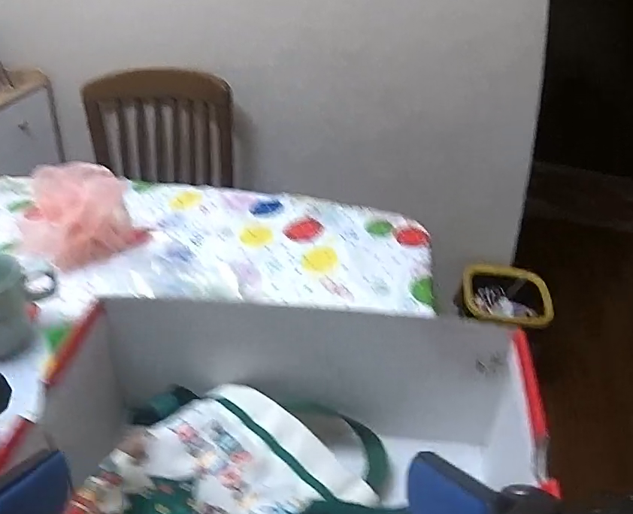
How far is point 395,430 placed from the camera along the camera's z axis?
1.245 feet

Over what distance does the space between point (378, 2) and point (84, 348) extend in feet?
3.66

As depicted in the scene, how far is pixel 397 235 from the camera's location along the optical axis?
25.30 inches

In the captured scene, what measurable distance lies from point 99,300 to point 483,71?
1132 mm

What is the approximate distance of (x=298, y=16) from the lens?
1232 millimetres

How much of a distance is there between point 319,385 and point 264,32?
1.10 m

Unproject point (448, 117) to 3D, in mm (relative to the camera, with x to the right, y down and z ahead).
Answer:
(321, -338, 1301)

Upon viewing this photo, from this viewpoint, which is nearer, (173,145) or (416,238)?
(416,238)

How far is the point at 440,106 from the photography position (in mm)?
1289

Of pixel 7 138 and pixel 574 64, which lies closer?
pixel 7 138

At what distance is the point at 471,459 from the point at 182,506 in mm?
202

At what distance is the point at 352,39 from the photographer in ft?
4.08

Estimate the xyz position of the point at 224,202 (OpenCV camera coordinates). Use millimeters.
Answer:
(-116, -70, 708)

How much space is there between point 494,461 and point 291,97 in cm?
114.4

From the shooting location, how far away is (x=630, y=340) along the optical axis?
5.431 ft

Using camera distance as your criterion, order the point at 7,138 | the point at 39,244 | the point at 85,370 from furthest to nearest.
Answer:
the point at 7,138 → the point at 39,244 → the point at 85,370

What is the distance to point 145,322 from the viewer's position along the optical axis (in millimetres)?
356

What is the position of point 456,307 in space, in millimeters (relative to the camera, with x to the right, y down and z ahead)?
(374, 127, 1455)

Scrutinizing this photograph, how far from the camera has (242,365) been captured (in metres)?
0.37

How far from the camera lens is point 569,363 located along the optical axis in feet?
5.11

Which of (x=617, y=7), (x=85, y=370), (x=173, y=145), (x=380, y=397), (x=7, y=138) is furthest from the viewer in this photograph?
(x=617, y=7)

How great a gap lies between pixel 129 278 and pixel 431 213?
1007mm

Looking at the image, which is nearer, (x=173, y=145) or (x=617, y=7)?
(x=173, y=145)
